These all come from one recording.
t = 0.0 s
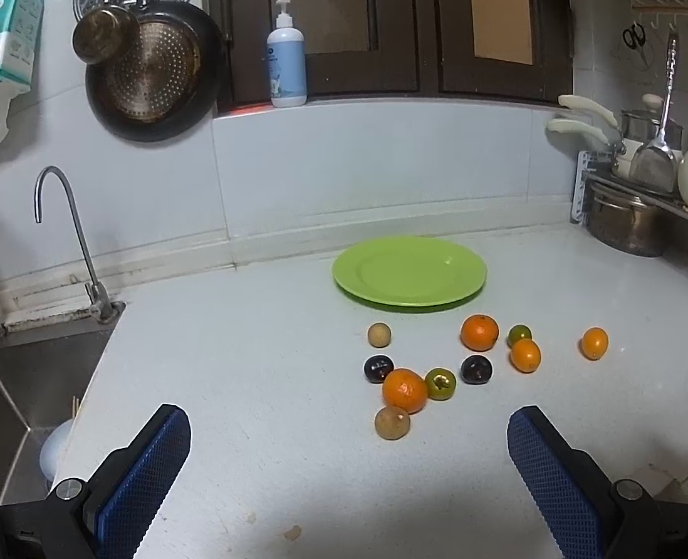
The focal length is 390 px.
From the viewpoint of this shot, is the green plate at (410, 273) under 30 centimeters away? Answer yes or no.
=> no
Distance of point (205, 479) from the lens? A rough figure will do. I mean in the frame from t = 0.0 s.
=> Depth: 26 centimeters.
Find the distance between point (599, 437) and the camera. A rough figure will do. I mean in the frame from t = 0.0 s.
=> 26 centimeters, roughly.
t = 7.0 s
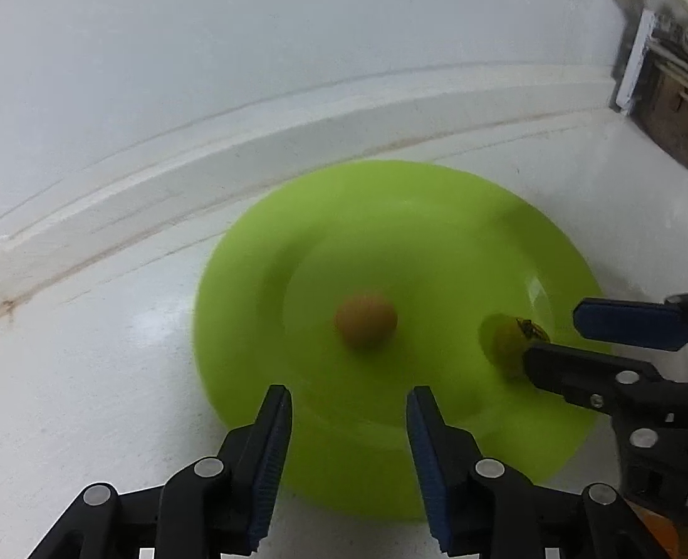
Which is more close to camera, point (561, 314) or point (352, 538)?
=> Point (352, 538), it seems.
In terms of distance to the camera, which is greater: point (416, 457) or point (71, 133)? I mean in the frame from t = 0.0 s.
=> I'd go with point (71, 133).
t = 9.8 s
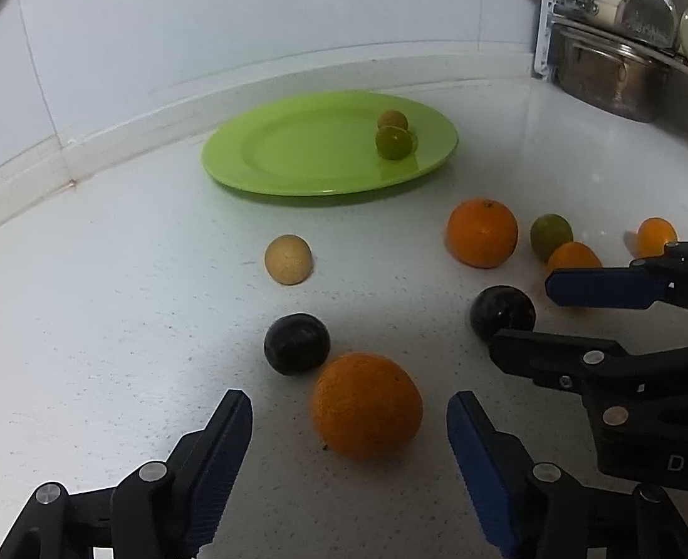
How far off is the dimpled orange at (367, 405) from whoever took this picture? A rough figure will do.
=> Maybe 12 centimeters.
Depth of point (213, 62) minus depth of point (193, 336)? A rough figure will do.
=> 17 centimeters more distance.
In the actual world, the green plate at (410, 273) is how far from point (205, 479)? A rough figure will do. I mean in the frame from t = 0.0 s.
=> Approximately 39 centimeters.
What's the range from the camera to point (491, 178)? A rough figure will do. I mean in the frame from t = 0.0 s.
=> Roughly 68 centimeters from the viewpoint.
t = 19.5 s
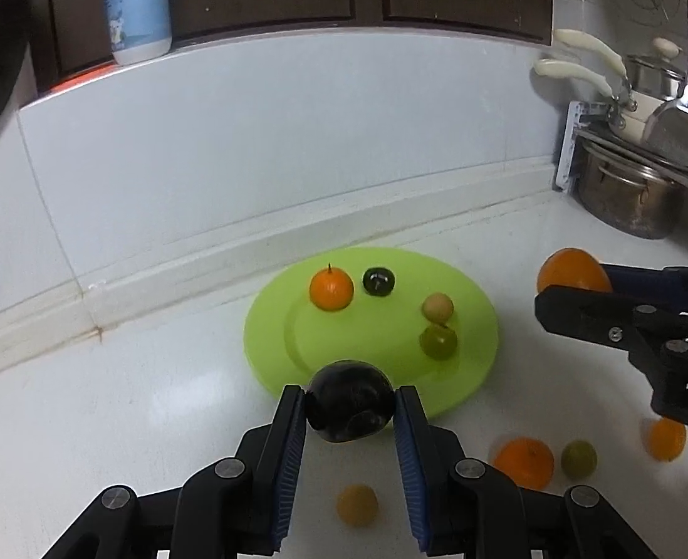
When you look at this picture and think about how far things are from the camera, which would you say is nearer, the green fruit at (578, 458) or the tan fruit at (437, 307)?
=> The green fruit, by the look of it.
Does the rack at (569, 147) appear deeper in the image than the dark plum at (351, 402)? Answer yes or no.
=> yes
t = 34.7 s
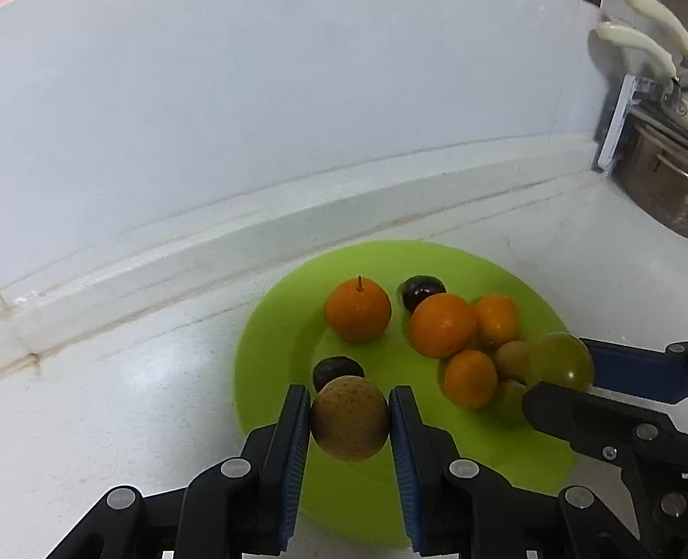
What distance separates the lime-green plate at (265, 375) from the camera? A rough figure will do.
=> The depth is 21 centimeters.
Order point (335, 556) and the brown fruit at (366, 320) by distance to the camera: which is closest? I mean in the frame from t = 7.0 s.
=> Pretty sure it's point (335, 556).
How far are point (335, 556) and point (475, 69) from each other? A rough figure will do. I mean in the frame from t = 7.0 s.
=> Roughly 36 centimeters in a straight line.
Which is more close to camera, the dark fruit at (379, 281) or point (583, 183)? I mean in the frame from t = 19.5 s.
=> The dark fruit at (379, 281) is nearer the lens.
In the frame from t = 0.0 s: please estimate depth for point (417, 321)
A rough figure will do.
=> Roughly 45 centimeters from the viewpoint.
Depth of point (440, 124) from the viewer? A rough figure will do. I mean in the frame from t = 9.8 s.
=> 32 centimeters or so.
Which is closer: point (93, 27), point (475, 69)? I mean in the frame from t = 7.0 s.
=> Point (93, 27).
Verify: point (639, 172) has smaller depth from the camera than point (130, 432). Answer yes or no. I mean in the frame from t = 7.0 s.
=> no
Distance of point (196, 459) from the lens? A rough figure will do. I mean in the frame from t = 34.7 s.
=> About 19 centimeters from the camera.
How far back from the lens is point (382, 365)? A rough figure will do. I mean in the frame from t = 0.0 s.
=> Estimated at 35 centimeters.
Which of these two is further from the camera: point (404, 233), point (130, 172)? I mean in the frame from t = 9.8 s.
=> Point (130, 172) is farther.
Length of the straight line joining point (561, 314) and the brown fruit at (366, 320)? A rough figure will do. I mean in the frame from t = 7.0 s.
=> Estimated: 11 centimeters.
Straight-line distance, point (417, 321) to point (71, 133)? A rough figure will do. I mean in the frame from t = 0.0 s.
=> I'd say 60 centimeters.
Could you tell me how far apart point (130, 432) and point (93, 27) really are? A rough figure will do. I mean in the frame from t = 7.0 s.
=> Around 22 centimeters, point to point.
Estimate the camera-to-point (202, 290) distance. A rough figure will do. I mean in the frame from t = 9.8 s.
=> That's 21 centimeters.
